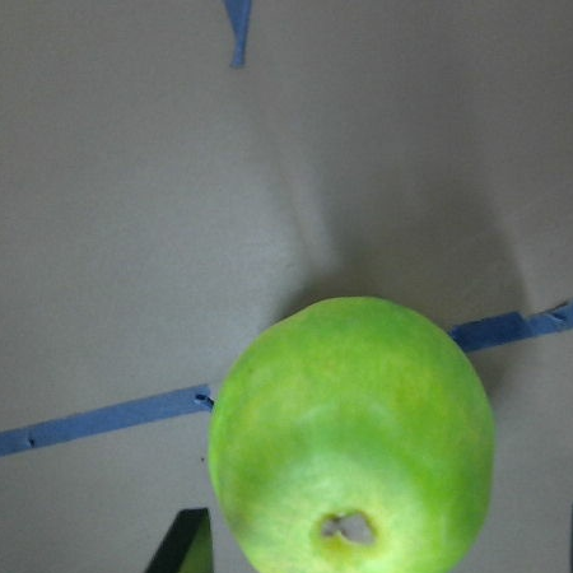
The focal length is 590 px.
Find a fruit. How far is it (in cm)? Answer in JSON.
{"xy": [352, 445], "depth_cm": 13.4}
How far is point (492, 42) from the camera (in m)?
0.160
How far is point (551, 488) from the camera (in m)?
0.200
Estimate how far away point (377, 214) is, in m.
0.180
